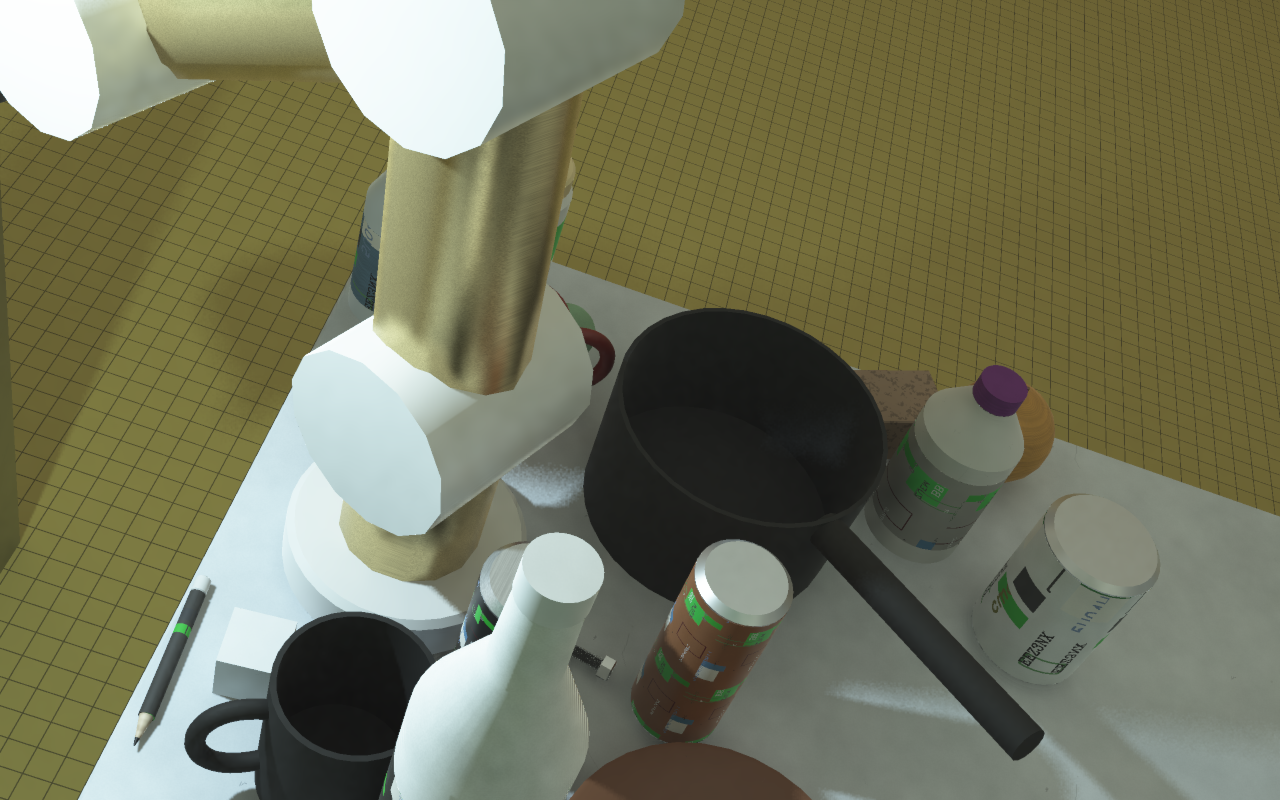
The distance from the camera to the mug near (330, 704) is 0.806 metres.
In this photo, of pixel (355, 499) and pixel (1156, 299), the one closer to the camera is pixel (355, 499).
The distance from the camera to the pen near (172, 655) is 0.795 metres.
